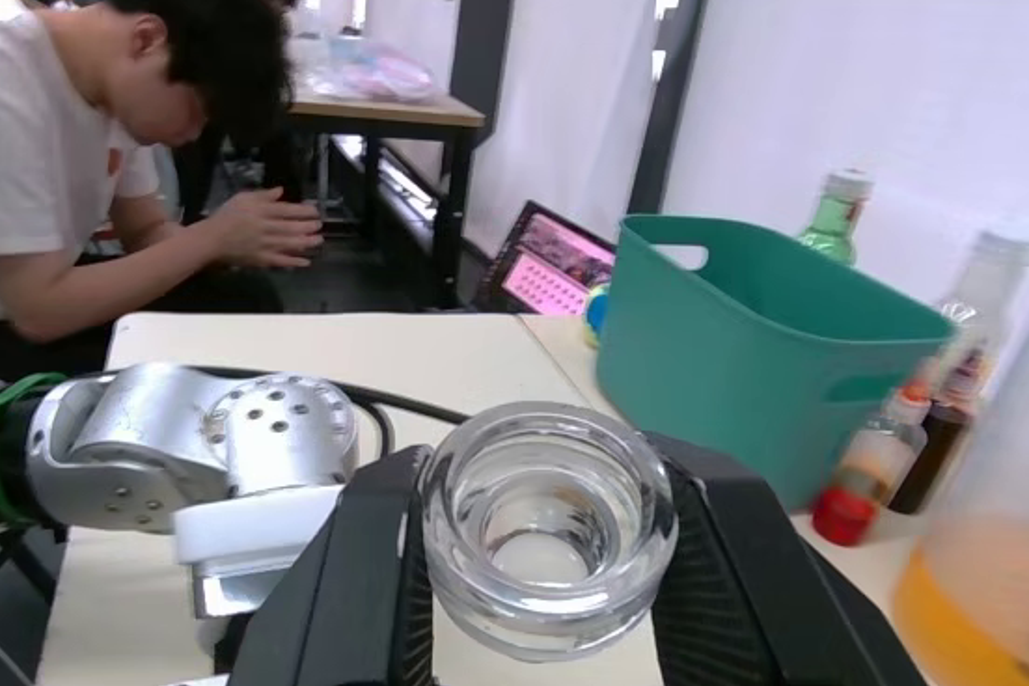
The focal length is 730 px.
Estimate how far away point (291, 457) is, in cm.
26.2
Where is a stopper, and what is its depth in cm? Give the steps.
Pixel: (548, 524)
Edges: (540, 402), (561, 658)
Size in the image = sqrt((561 - 540)^2 + (658 - 402)^2) = 257 px
Physical size ≈ 3.1 cm
Depth = focal length * physical size / size in the image = 730 * 3.1 / 257 = 8.8 cm
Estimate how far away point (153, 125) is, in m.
0.91
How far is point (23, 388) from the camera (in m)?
0.29
